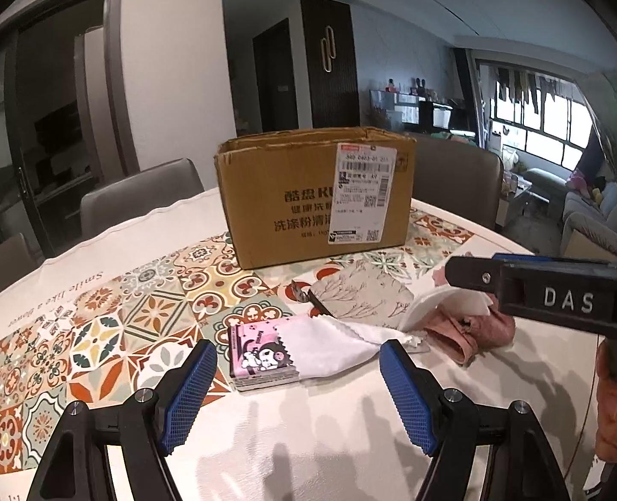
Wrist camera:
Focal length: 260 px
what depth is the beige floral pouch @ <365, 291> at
257 millimeters
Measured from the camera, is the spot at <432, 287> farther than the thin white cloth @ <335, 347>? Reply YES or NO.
YES
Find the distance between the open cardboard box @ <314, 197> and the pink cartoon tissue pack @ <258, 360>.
186 millimeters
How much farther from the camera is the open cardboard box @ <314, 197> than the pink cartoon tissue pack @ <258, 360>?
114 millimeters
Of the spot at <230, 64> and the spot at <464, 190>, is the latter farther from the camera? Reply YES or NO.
NO
